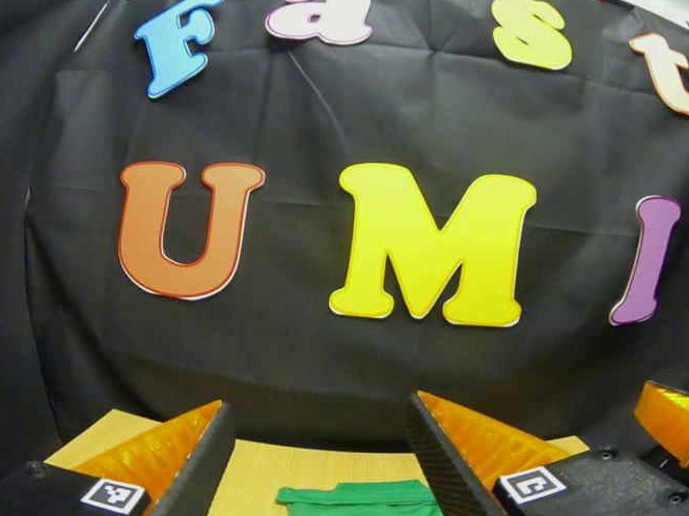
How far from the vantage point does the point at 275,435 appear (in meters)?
0.557

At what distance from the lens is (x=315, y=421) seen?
56.1 centimetres

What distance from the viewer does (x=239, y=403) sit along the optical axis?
54.3 centimetres

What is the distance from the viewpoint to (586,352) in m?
0.562

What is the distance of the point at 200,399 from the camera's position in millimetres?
538

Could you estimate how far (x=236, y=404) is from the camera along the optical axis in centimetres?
54.3

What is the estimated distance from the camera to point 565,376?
577 millimetres
